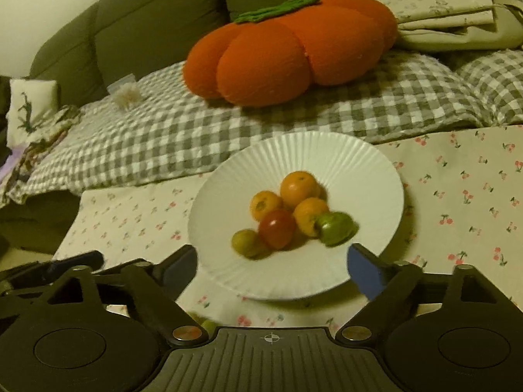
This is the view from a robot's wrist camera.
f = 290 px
Sweeping sideways from the photo's centre, which direction gets you to the edge without ever passing the cherry-print cloth located at (494,199), right or left?
Answer:
Left.
If you cut the picture in two and binned the half with the part of the cherry-print cloth located at (494,199), which half, left or right, did you bin?
Answer:
Right.
Should the camera swing right or left to carry the white fluted plate located at (361,181) away from the centre of the view?
Answer:
Left.
